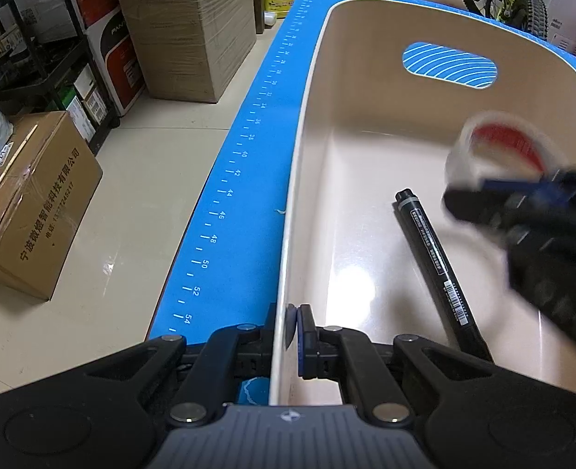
- Guess how far the spot at pixel (443, 259) is from the lens. Give it in inches. Roughly is fine.
- Around 8 inches.
- how far is it the spot at pixel (82, 72) to the spot at pixel (433, 350)
Give it in inches. Roughly is fine.
- Around 39 inches.
- What depth does the camera see the spot at pixel (21, 268) at, in inches? Roughly is fine.
- Around 23 inches.
- From this vantage point, how far off is the spot at pixel (433, 350), in inches? Roughly is fine.
- Around 3 inches.
- what depth is the spot at pixel (82, 72) at
Give it in inches. Roughly is fine.
- Around 29 inches.
- If you measured straight from the spot at pixel (67, 136) to the spot at pixel (21, 268) with a ruler, what would you get, in inches? Roughly is fine.
- Around 13 inches.
- Give me the range from the camera to the spot at pixel (351, 192). Give it in inches. Roughly is fine.
- Around 10 inches.
